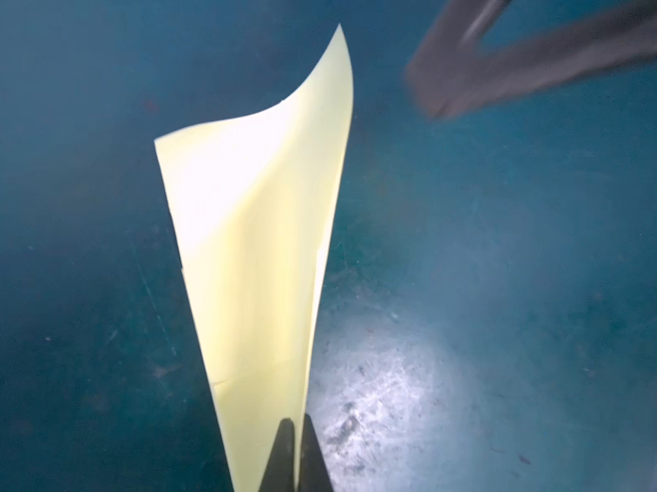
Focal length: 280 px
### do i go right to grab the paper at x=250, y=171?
nope

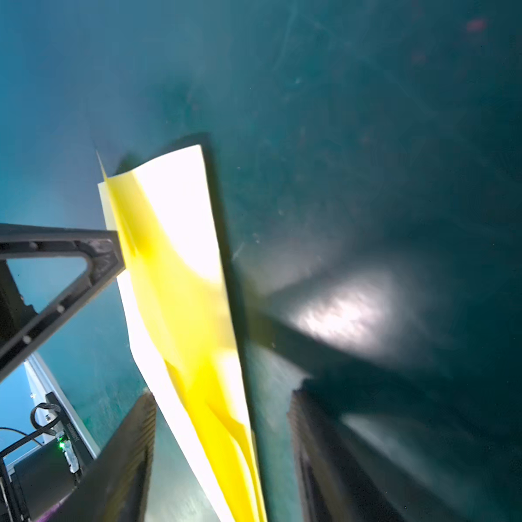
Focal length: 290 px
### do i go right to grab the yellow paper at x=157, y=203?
nope

